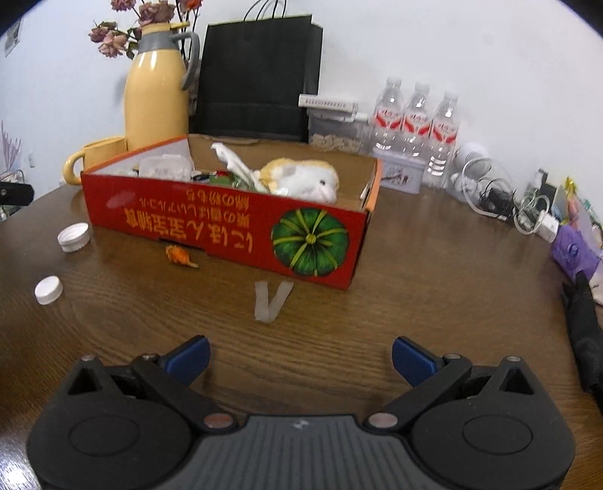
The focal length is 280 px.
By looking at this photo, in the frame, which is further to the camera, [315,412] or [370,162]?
[370,162]

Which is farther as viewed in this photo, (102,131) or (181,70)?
(102,131)

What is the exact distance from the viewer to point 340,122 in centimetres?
46.2

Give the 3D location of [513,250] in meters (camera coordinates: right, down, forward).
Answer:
(0.341, -0.035, 0.356)

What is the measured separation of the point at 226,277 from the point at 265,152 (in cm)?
26.2

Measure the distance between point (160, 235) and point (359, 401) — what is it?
9.14 inches

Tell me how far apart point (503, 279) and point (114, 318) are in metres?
0.40

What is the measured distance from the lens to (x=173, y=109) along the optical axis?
1.429 feet

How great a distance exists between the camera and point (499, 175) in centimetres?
50.1

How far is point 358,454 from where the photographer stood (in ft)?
0.15

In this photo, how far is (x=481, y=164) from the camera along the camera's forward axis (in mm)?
471

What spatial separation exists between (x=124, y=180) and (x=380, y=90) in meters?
0.55

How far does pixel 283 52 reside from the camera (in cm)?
42.2

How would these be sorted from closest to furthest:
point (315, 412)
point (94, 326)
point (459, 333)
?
point (315, 412) < point (94, 326) < point (459, 333)

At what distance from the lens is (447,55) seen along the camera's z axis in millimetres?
414

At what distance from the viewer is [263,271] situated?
0.779ft

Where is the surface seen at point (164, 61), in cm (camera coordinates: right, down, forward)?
(-26.0, -40.0, 37.2)

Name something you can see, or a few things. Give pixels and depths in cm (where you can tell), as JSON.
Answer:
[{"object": "plush toy", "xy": [301, 179], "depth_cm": 27.2}, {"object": "small orange scrap", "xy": [179, 256], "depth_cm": 22.9}, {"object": "smaller white cap", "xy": [48, 289]}]
